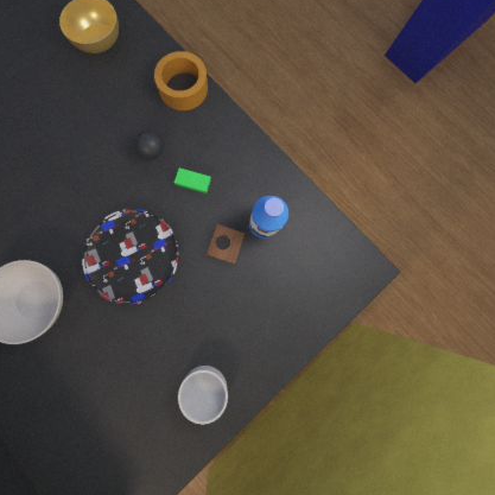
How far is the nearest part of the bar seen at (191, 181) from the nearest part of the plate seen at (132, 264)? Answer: 7 centimetres
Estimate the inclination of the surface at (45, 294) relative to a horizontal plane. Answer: 1 degree
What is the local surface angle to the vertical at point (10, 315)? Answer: 54 degrees
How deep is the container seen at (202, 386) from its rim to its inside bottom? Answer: 3 centimetres
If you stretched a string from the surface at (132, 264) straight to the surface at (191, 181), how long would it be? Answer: 20 centimetres
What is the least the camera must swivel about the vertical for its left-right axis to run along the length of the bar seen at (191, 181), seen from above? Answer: 16 degrees
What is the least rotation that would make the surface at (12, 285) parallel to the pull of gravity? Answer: 52 degrees
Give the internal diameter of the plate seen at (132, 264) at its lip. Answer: 18 centimetres
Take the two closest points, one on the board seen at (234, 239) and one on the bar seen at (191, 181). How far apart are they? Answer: 7 centimetres
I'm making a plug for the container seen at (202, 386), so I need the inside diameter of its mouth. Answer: 8 centimetres
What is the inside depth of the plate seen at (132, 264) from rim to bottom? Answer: 1 centimetre
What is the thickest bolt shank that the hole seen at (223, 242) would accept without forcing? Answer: 3 centimetres
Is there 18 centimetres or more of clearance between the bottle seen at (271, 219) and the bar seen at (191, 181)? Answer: no
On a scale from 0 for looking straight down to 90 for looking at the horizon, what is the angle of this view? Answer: 7 degrees
